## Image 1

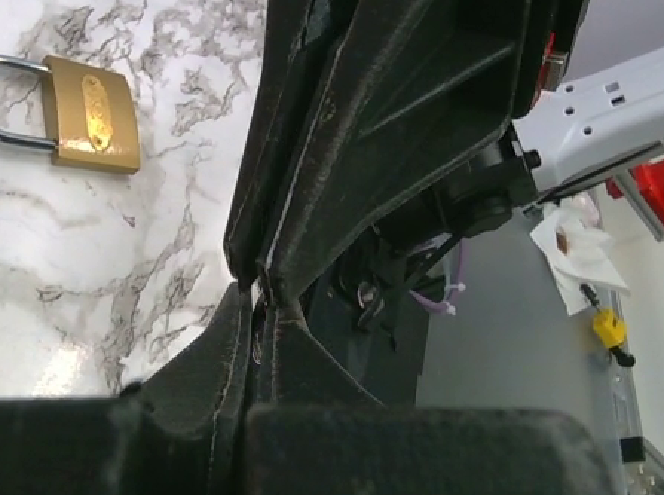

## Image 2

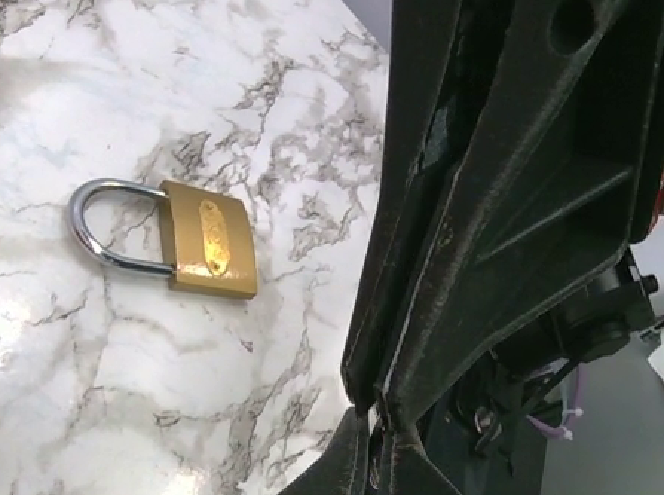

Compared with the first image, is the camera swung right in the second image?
No.
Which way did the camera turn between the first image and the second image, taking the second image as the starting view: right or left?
Right.
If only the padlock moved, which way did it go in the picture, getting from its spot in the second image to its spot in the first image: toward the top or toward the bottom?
Toward the top.
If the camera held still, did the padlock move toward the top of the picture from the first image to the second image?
No.
